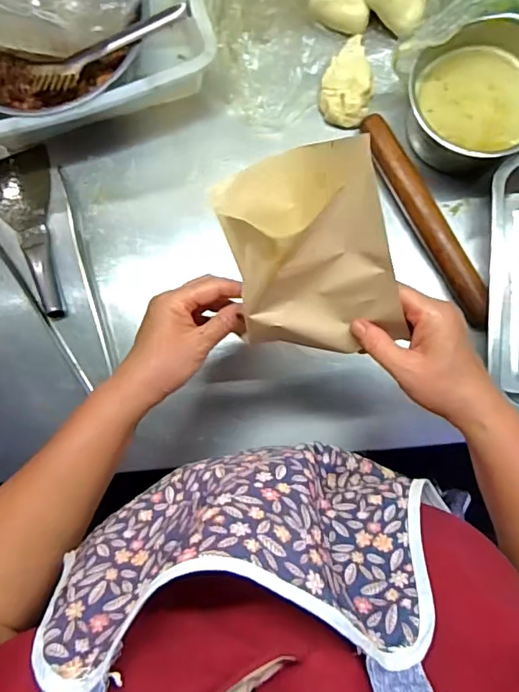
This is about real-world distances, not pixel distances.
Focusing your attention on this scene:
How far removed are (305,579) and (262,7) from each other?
2.051 ft

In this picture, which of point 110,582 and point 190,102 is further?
point 190,102

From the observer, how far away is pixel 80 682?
233mm

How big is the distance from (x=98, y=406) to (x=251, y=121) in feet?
1.329

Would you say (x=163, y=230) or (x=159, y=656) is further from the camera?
(x=163, y=230)

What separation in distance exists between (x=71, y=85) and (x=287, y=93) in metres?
0.253

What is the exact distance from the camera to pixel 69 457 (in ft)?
1.325

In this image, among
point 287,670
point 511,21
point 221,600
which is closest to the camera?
point 287,670

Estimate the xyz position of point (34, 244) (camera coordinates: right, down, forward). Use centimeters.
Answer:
(-27.0, -12.1, 63.7)

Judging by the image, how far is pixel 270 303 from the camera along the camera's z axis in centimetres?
39.5

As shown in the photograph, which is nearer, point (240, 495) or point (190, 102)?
point (240, 495)

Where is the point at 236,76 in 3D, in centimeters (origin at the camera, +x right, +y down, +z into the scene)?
(-2.8, -32.6, 64.1)

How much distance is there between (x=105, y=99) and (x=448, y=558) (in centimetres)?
53.9

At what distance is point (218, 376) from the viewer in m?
0.637

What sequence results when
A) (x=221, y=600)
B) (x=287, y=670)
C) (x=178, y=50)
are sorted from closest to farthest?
(x=287, y=670), (x=221, y=600), (x=178, y=50)

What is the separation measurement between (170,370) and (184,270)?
22.9 cm

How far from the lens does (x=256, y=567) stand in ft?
0.744

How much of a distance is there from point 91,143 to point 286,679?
0.653 m

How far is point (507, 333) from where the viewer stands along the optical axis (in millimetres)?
610

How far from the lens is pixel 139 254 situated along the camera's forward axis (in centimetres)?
63.9

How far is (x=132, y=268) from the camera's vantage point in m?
0.637

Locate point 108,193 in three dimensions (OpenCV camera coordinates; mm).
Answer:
(-185, -188, 652)

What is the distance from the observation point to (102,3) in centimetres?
56.6
